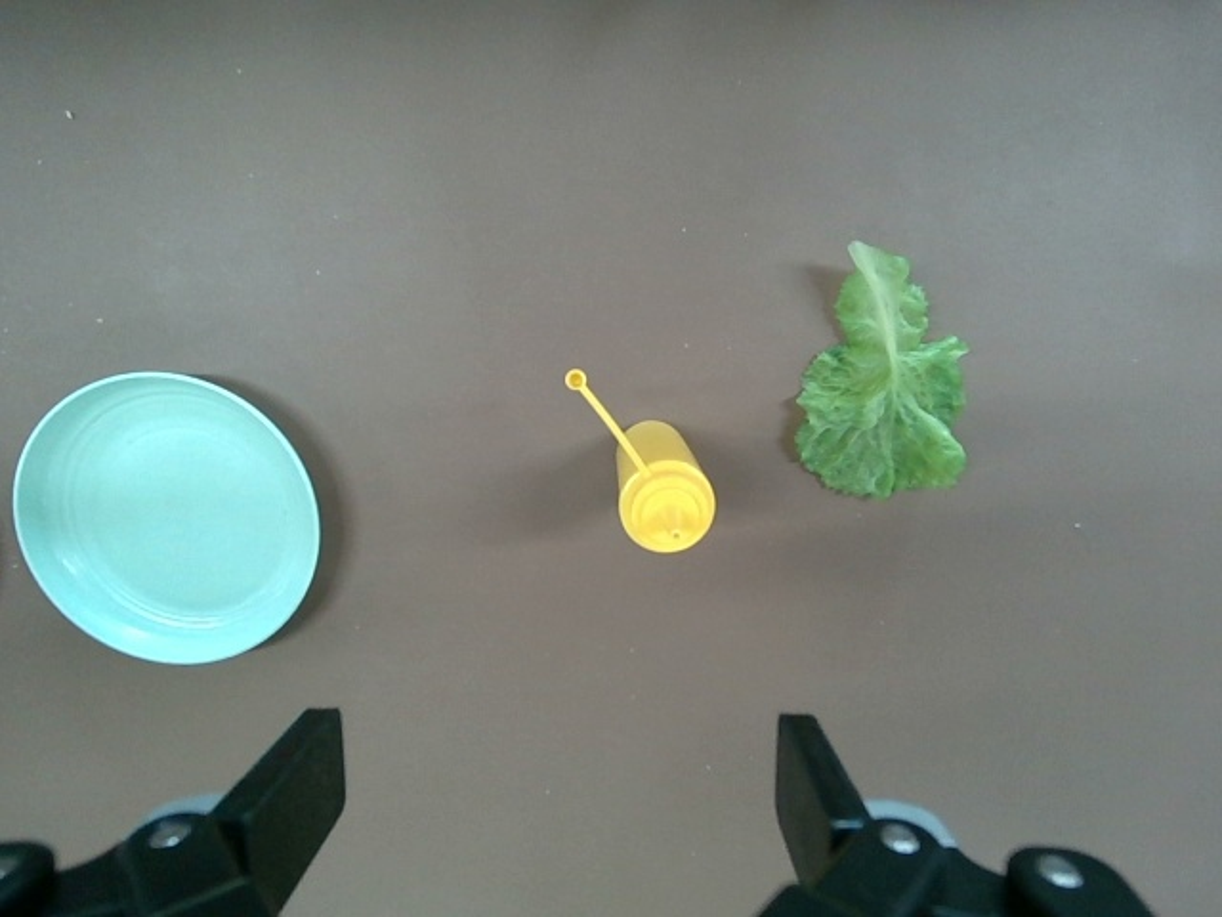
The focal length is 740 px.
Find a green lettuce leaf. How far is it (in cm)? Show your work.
Location: (881, 400)
Edge pixels: (880, 497), (884, 253)
Span in pixels = √((884 - 880)² + (497 - 253)²) = 244 px
Physical span ≈ 16.0 cm
Distance from the camera = focal length · physical span / span in pixels = 740 · 16.0 / 244 = 48.5 cm
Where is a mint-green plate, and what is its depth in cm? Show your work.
Location: (167, 507)
Edge pixels: (55, 406), (278, 629)
Span in pixels = √((278 - 55)² + (629 - 406)²) = 315 px
Physical span ≈ 20.1 cm
Distance from the camera = focal length · physical span / span in pixels = 740 · 20.1 / 315 = 47.2 cm
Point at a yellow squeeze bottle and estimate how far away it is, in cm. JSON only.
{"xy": [669, 505], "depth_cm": 35.5}
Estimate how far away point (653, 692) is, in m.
0.536
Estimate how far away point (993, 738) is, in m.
0.545
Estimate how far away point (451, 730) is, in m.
0.541
